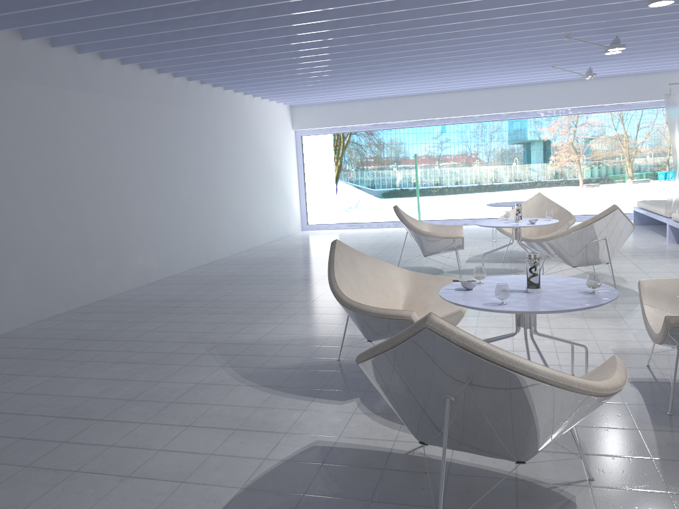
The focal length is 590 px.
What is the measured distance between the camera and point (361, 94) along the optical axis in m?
10.3

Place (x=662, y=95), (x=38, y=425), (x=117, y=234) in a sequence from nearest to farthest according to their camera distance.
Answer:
(x=38, y=425), (x=117, y=234), (x=662, y=95)

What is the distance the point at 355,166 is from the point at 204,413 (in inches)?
417

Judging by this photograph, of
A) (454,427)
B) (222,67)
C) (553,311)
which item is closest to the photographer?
(454,427)

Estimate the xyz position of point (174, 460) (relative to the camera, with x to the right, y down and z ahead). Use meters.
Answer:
(-0.70, 0.87, 2.47)

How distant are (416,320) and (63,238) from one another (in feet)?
13.3

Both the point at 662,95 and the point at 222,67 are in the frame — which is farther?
the point at 662,95

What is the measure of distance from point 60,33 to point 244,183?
4524 mm

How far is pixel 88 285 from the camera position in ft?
19.3

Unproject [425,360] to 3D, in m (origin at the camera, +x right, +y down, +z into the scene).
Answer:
(0.25, 0.31, 1.70)

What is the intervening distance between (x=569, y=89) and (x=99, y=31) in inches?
307

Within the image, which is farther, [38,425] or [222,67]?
[222,67]

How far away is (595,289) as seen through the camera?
2.80m

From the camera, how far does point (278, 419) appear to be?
283 cm

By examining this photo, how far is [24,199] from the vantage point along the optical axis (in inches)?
202

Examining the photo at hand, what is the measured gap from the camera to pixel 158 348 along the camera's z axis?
4.16 meters

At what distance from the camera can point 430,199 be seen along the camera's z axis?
12778 mm

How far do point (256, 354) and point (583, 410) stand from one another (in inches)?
98.4

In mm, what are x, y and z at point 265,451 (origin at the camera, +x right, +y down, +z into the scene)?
(-315, 841, 2506)

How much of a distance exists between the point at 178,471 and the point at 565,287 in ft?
6.41

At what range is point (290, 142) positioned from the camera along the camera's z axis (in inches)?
448

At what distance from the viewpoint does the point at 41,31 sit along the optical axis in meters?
5.06

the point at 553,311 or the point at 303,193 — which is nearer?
the point at 553,311
